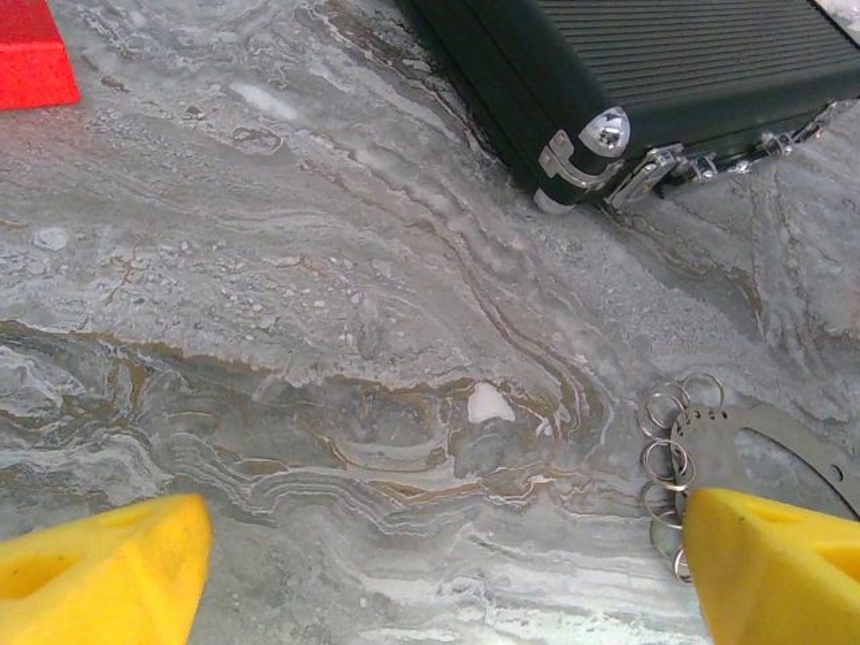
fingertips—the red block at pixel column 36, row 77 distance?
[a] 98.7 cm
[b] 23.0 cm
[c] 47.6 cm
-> [b]
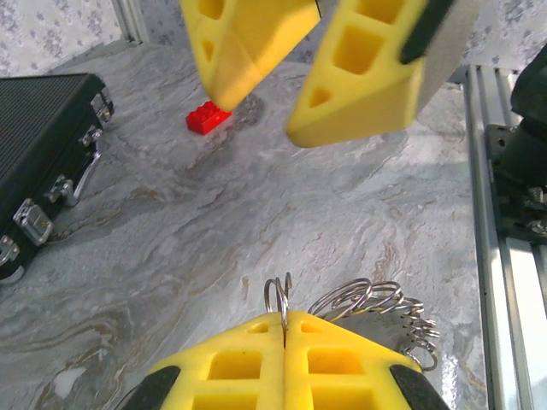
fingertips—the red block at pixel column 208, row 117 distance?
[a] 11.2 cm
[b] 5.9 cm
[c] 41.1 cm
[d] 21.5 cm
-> [c]
